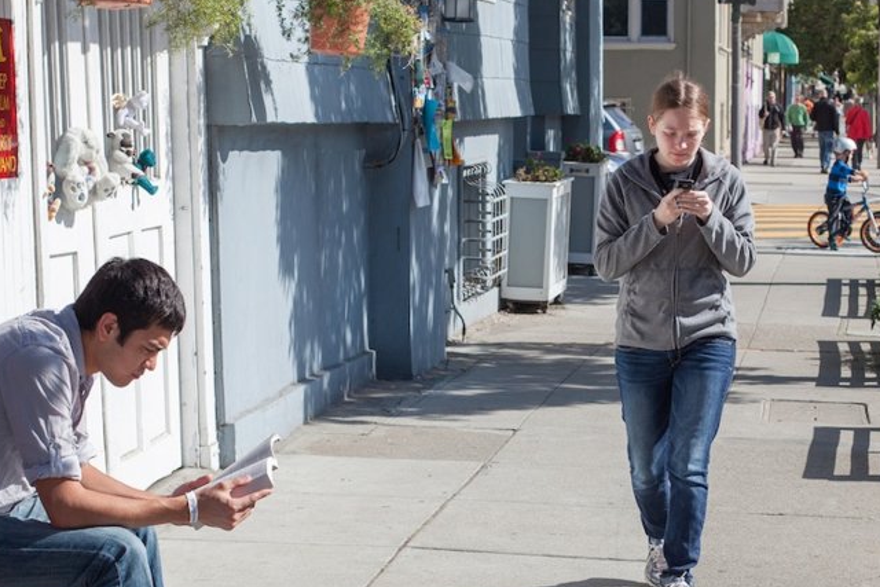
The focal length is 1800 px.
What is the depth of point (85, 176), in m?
7.082
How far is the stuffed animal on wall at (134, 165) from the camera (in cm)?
758.2
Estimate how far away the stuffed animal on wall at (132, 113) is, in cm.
768.4
